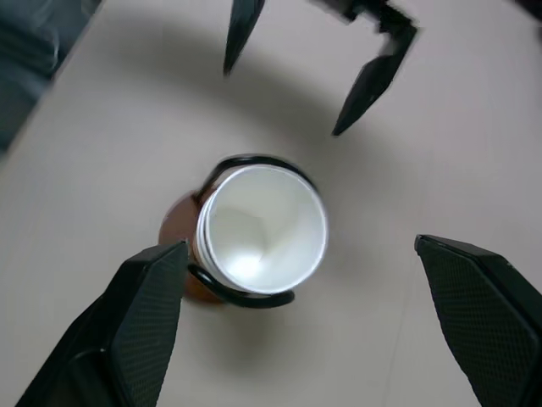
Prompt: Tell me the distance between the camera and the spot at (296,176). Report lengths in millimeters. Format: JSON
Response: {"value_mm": 217}

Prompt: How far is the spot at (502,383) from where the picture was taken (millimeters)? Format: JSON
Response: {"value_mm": 66}

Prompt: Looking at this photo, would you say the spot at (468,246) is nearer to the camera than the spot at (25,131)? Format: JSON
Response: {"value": true}

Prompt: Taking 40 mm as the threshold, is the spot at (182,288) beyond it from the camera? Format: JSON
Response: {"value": true}

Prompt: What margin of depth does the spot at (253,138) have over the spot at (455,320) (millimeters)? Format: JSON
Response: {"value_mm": 262}

